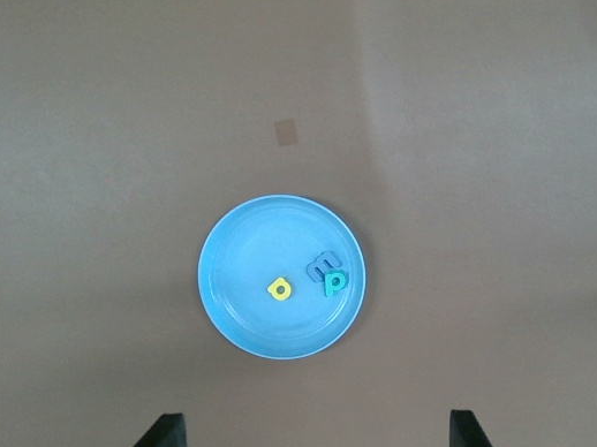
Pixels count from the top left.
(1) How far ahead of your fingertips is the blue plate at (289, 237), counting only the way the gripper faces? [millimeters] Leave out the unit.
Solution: 383
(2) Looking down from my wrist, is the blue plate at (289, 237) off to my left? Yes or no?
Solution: yes
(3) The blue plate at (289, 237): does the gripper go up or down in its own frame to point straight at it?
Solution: up
